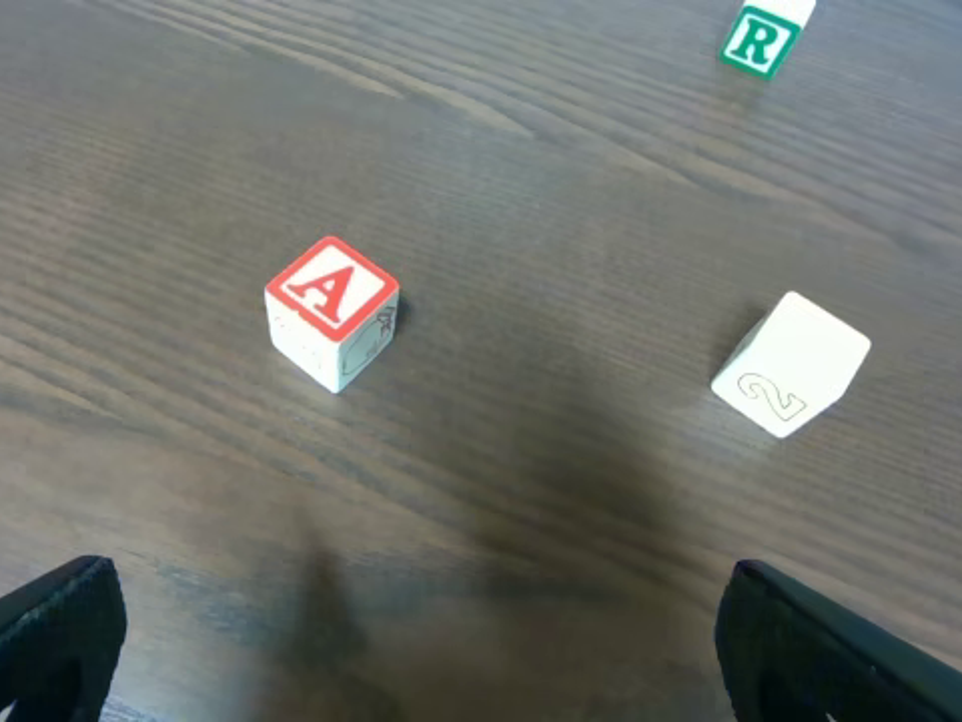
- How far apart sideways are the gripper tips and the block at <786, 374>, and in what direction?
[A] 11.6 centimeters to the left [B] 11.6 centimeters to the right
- [B] 11.6 centimeters to the right
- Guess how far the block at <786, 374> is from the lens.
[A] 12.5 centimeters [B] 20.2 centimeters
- [B] 20.2 centimeters
